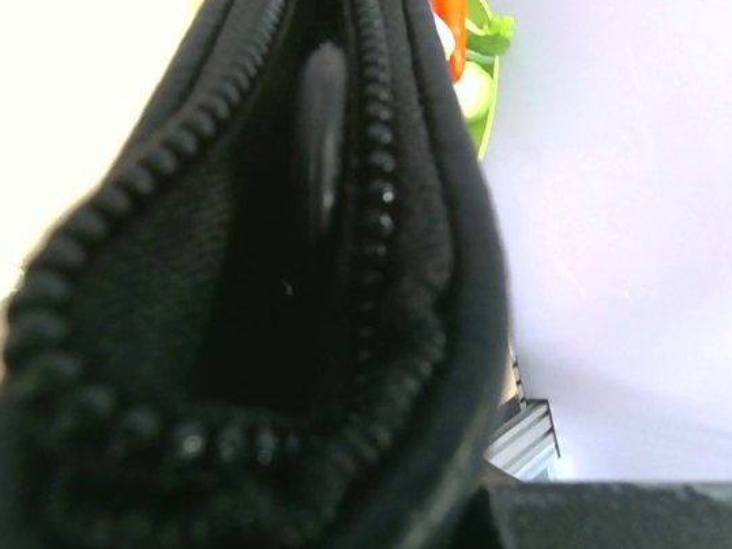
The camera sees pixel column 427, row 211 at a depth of three inches.
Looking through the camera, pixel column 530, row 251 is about thirty-two inches away.
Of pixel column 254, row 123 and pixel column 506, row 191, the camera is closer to pixel column 254, row 123.
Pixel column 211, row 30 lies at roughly three inches from the camera.
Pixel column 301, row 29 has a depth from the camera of three inches.
